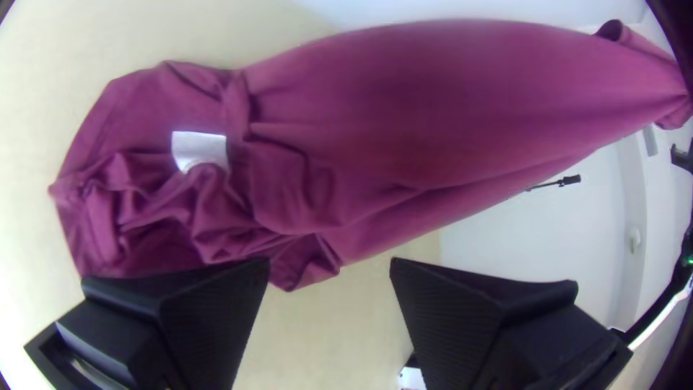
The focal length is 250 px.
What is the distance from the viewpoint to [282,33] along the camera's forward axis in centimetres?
27.9

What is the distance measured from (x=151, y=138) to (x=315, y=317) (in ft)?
0.737

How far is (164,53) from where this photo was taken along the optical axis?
0.157m

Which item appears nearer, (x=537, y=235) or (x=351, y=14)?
(x=351, y=14)

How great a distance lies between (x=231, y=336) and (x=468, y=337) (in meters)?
0.070

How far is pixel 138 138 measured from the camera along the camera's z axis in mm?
121

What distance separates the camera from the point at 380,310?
1.111ft

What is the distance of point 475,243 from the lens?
1185mm

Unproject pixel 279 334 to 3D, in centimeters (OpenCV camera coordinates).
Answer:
(-4.6, 12.5, 20.6)

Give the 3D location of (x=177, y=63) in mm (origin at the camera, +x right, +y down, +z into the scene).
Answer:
(-123, -110, 152)

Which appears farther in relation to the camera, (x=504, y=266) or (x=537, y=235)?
(x=504, y=266)

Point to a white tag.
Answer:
[198, 149]

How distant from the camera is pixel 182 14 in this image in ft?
0.553

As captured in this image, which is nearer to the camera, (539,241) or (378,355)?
(378,355)

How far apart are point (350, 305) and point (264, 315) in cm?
12.6

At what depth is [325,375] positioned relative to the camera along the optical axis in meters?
0.235

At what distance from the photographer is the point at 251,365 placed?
6.92 inches

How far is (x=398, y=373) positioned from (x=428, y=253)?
0.272 metres
